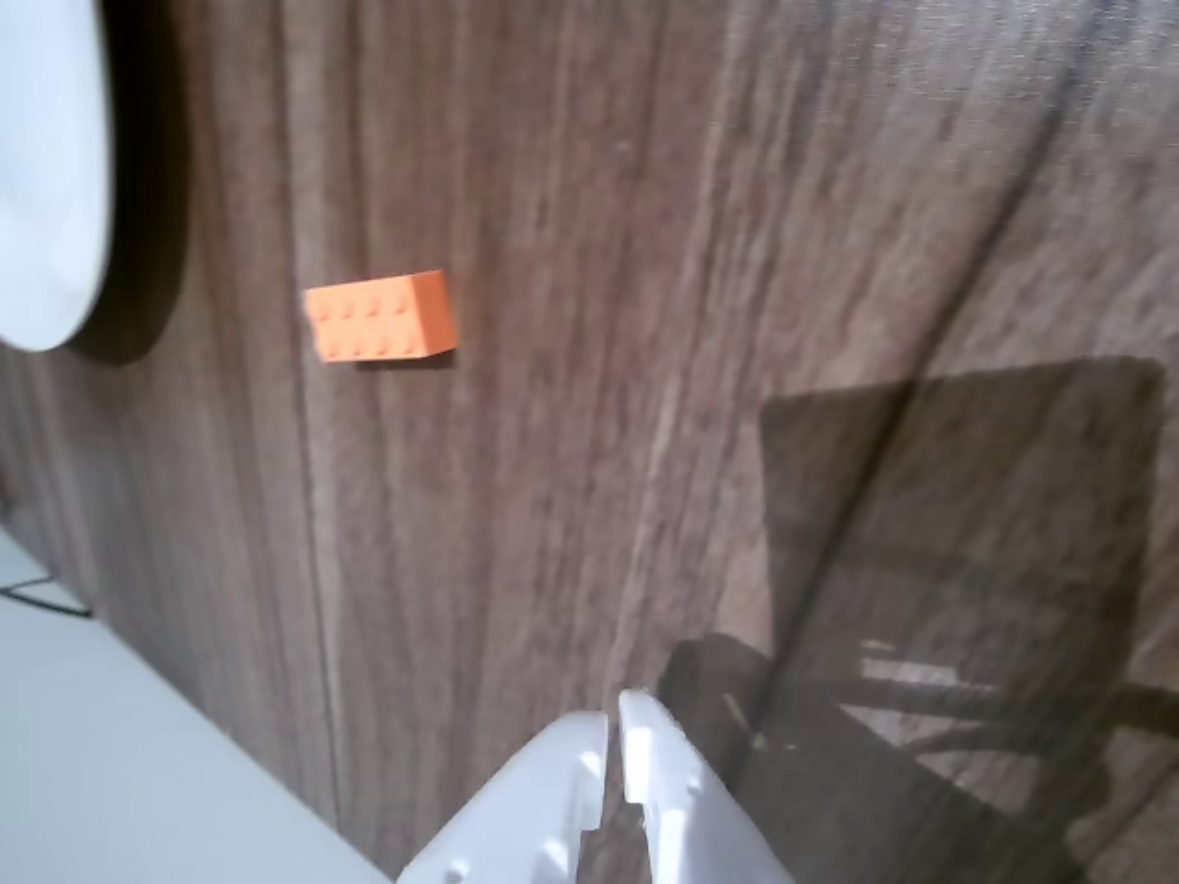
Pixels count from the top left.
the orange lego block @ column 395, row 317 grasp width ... 0.7 inches.
